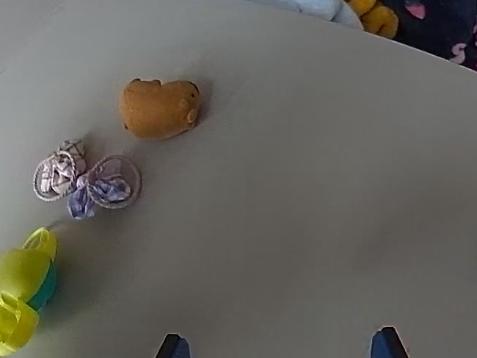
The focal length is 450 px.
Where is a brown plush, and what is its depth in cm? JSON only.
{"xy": [155, 112], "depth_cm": 23.2}
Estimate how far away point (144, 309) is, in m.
0.206
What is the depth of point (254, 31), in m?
0.278
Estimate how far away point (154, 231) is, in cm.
22.4
